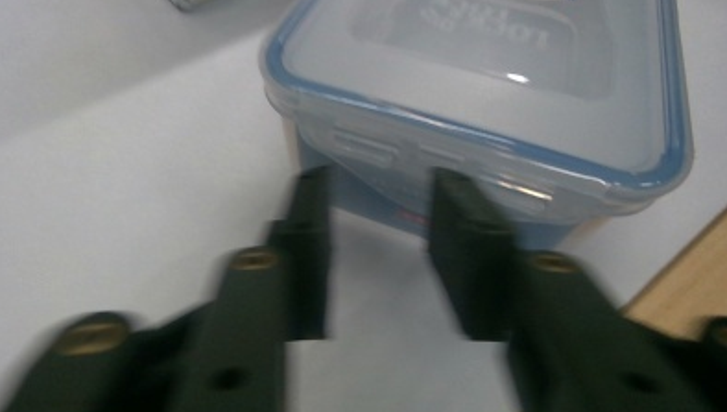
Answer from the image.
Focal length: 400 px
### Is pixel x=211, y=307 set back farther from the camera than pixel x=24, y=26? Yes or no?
no

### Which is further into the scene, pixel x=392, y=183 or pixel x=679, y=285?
pixel x=679, y=285

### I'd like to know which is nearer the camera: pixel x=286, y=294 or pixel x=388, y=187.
pixel x=286, y=294

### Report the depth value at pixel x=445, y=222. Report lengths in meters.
0.096 m

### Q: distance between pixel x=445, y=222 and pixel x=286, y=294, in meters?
0.042 m

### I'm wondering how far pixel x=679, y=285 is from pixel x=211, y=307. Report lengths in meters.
0.185 m

